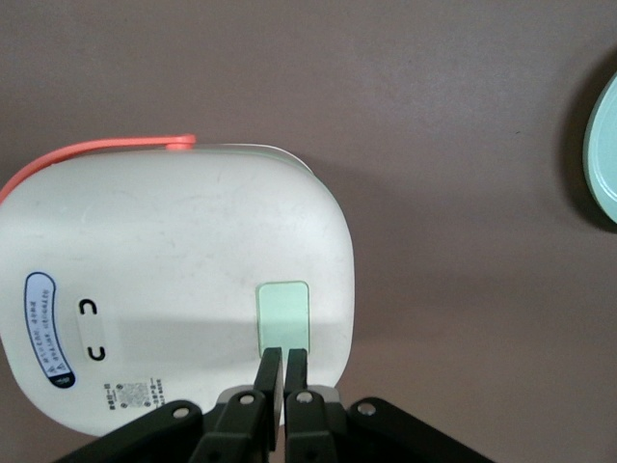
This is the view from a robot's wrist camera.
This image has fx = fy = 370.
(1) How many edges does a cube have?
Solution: Twelve edges
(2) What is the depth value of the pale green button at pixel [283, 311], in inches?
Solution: 7.2 inches
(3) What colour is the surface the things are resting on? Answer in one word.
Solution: Brown
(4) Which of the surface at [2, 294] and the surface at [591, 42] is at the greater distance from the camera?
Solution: the surface at [591, 42]
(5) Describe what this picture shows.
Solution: A black gripper is over a rounded white container with a coral-red handle and a pale green tab, and part of a round mint-green object shows at the right edge.
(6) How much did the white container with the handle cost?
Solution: I can't tell its price from the photo.
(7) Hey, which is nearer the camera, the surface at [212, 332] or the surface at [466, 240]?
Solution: the surface at [212, 332]
